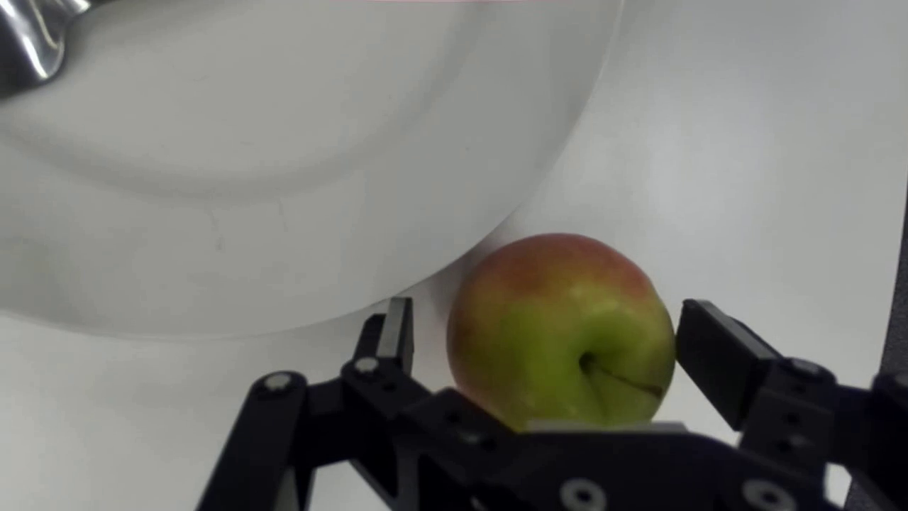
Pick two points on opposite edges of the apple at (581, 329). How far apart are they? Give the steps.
Real size ≈ 6.8 cm
Endpoints: (447, 335), (672, 326)
Size in pixels = √((672 − 447)² + (335 − 326)²) = 225 px
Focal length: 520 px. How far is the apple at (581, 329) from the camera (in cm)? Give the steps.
Distance = focal length × real size ÷ size in pixels = 520 × 6.8 ÷ 225 = 15.7 cm
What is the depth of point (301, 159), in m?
0.18
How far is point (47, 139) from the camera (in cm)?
16.2
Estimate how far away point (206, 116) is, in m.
0.17
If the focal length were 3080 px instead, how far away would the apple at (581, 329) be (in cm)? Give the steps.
Distance = focal length × real size ÷ size in pixels = 3080 × 6.8 ÷ 225 = 93.1 cm
